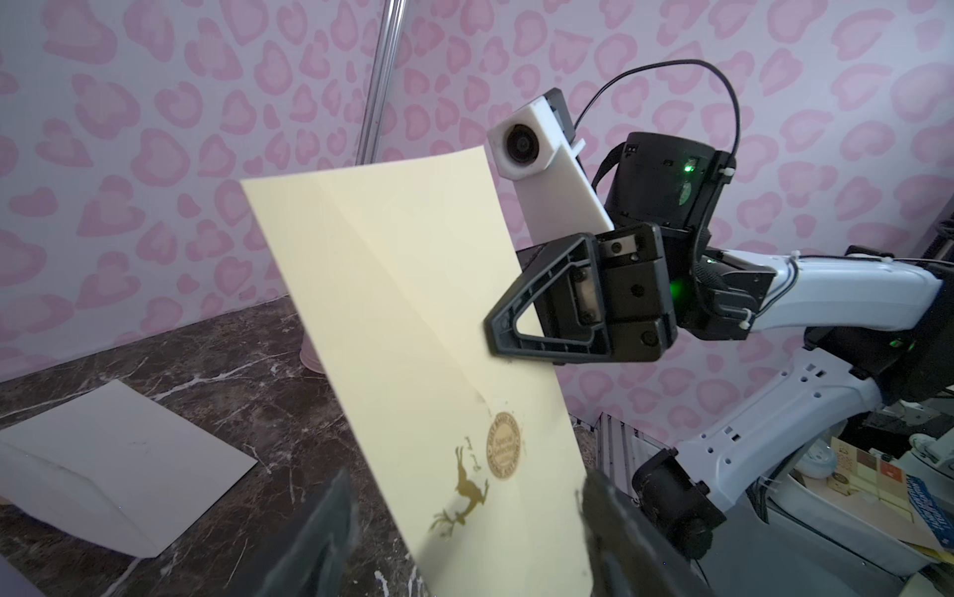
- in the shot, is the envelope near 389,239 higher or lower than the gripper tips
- Higher.
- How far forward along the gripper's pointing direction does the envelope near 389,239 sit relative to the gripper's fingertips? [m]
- 0.043 meters.
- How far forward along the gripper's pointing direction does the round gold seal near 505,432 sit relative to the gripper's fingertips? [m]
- 0.041 meters.
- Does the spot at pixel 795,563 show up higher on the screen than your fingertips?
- No.
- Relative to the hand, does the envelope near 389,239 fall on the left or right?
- Left.
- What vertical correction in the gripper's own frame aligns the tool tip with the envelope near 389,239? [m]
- 0.055 meters up.
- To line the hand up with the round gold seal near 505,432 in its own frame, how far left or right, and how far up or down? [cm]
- 1.7 centimeters right, 2.5 centimeters down.
